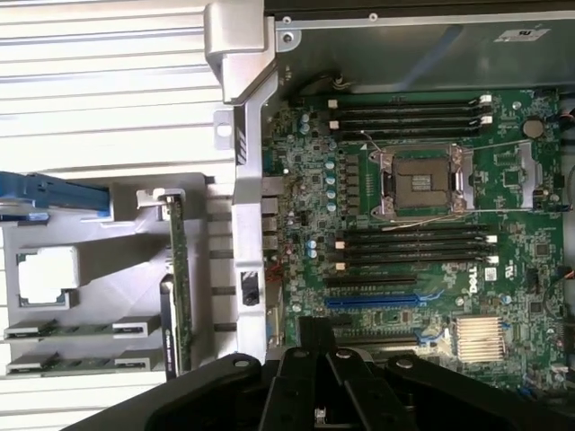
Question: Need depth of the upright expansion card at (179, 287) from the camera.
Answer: Its depth is about 31.0 cm.

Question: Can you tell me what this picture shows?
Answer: A black gripper hovers over an open computer with a green motherboard, next to a grey tray holding some parts on a ridged, light-coloured surface.

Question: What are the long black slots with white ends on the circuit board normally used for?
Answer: Holding memory modules

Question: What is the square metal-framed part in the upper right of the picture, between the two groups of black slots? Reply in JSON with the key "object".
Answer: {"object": "processor socket"}

